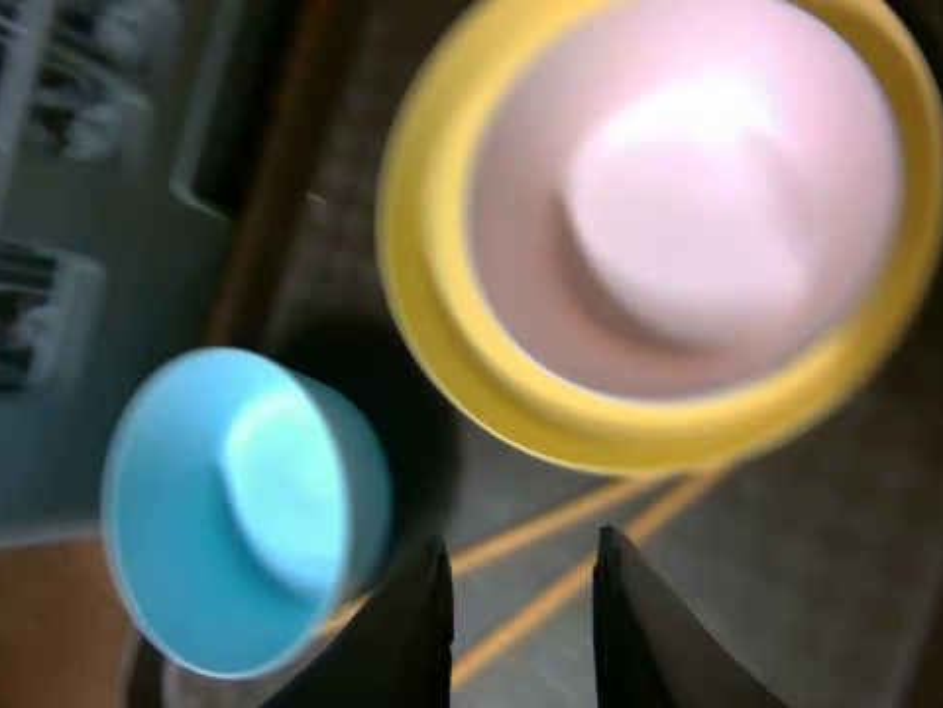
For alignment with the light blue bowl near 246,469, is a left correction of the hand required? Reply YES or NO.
YES
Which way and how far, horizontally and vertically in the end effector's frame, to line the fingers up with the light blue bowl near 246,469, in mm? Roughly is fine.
left: 121 millimetres; down: 98 millimetres
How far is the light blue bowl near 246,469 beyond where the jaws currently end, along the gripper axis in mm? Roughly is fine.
169 millimetres
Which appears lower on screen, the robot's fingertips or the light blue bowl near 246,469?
the robot's fingertips
